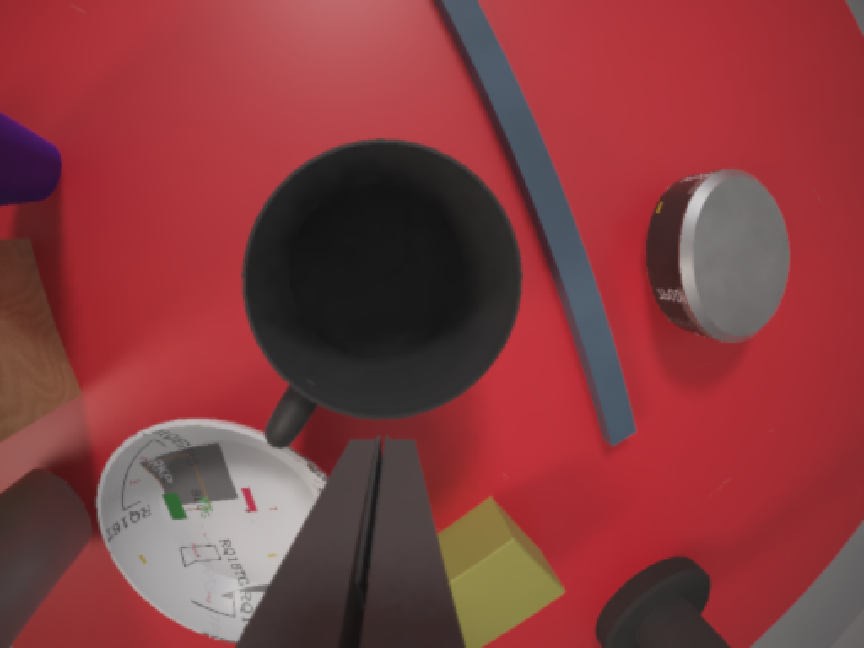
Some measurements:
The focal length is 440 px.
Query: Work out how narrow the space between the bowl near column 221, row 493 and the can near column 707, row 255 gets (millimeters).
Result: about 166 millimeters
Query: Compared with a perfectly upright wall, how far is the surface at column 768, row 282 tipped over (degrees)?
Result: about 90°
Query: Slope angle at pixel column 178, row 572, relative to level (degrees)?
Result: about 49°
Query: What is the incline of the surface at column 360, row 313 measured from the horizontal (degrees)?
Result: about 0°
